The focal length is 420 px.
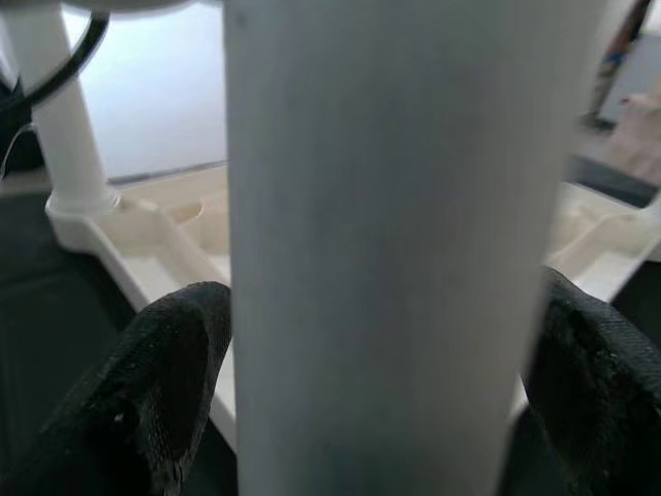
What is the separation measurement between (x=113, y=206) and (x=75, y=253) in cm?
5.7

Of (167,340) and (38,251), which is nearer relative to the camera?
(167,340)

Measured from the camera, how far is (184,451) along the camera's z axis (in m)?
0.072

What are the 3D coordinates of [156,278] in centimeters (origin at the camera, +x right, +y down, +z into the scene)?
(-13.7, 2.8, 32.8)

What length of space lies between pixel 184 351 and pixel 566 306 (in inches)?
2.62

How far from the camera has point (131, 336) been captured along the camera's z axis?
0.227 ft

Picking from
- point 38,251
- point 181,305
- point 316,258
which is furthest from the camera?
point 38,251

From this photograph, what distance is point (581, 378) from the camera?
67mm

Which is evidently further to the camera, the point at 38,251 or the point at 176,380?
the point at 38,251

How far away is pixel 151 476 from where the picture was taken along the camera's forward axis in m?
0.062

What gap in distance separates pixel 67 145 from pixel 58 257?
0.326 feet

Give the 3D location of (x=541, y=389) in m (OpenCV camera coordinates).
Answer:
(0.040, 0.028, 0.079)

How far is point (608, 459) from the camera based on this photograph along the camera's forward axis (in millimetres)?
61

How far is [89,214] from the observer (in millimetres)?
348

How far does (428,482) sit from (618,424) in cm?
2.9

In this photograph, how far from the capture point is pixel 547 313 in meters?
0.076

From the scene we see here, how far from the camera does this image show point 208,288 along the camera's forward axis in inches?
3.50

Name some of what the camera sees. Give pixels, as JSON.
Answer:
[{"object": "leg", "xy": [381, 259]}]
